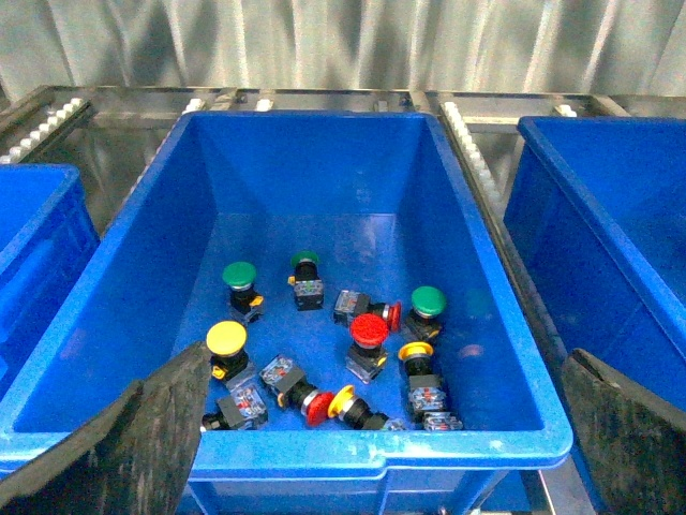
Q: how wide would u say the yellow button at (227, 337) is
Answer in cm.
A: 3.9 cm
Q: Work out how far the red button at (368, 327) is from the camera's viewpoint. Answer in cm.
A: 44.7 cm
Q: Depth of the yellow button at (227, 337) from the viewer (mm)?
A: 425 mm
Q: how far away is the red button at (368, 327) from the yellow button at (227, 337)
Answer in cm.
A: 14.3 cm
